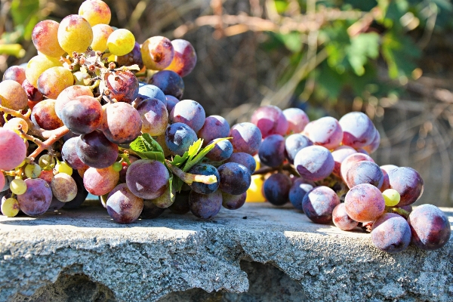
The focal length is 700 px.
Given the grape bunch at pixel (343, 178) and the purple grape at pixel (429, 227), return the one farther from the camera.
The grape bunch.
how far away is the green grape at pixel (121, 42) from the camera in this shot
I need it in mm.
323 mm.
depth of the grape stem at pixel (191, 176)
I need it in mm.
302 mm.
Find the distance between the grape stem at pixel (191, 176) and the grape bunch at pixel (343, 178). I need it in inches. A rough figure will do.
4 in.
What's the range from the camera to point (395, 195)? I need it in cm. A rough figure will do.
32 cm.
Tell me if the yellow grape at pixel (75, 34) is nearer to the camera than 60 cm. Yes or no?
Yes.
